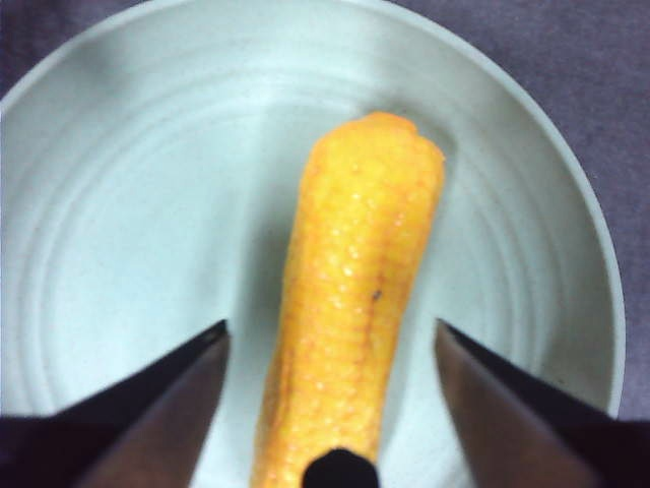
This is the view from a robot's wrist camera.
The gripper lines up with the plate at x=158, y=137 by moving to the left.
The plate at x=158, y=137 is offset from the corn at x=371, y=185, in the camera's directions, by 66 millimetres left, 19 millimetres up and 33 millimetres forward.
